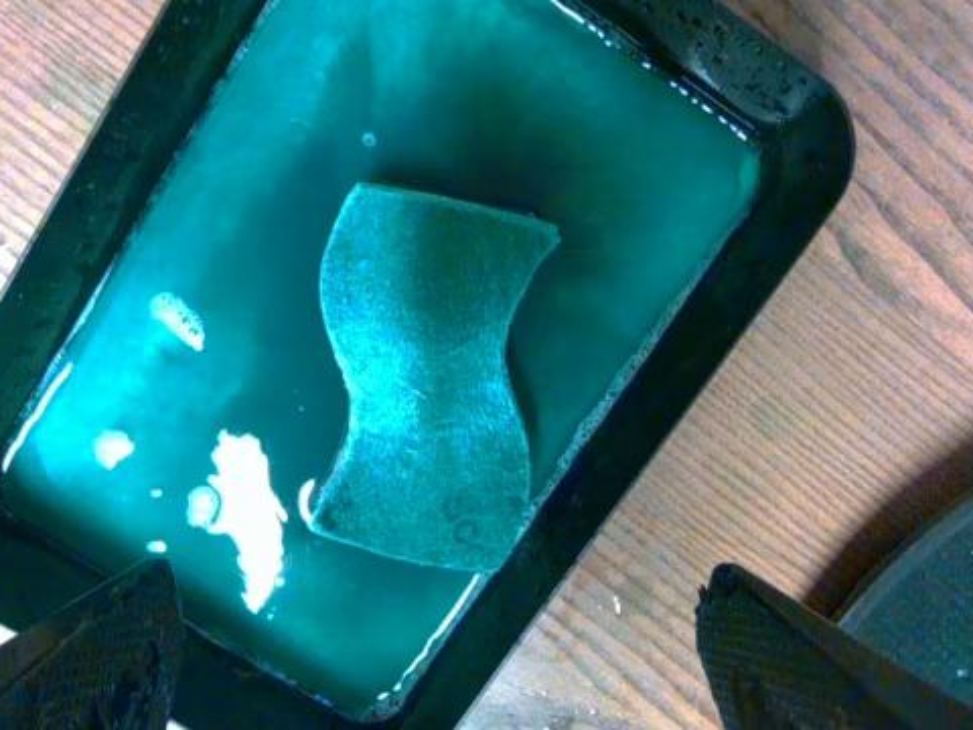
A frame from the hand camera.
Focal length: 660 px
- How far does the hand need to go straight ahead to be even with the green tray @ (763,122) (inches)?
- 6.3 in
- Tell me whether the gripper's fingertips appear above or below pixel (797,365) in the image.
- below
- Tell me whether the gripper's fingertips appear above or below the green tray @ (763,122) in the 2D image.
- below
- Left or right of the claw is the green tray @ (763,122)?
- right
